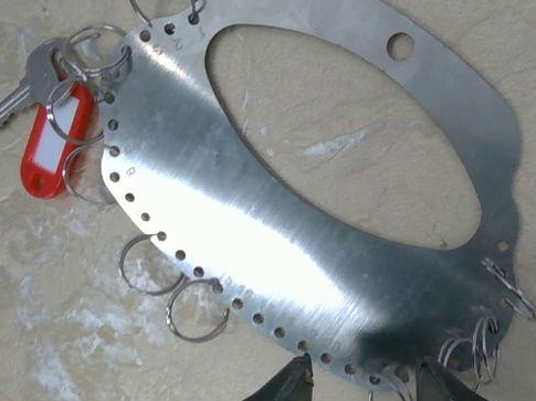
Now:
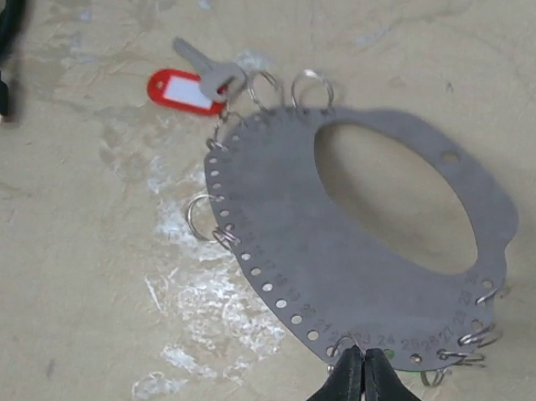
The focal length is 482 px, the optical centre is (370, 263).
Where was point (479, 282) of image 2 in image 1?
moved
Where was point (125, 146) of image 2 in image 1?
out of view
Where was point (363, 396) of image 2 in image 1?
on the gripper
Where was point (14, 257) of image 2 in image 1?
out of view
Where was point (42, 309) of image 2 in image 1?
out of view
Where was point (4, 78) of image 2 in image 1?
out of view
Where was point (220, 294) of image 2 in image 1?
out of view
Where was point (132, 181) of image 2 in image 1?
out of view
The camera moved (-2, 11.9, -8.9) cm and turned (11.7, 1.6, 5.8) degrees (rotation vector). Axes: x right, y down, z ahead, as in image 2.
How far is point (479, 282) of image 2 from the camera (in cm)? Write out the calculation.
Match in image 1: it moved, so can't triangulate
Depth ≈ 21.4 cm
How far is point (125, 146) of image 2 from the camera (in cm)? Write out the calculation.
Match in image 1: out of view, so can't triangulate
Depth ≈ 27.4 cm
